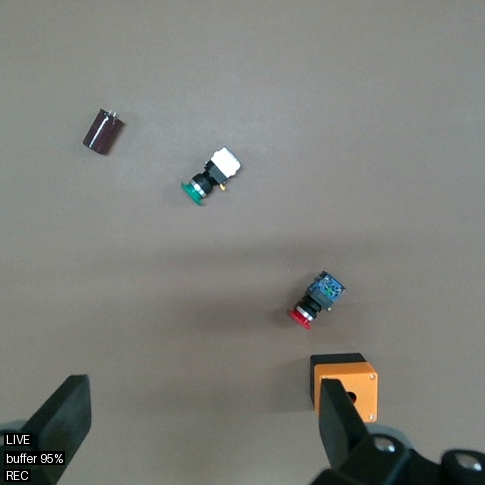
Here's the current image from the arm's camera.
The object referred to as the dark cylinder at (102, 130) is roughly 2in long.
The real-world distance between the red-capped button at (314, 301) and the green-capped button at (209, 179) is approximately 9in.
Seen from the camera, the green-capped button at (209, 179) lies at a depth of 20in.
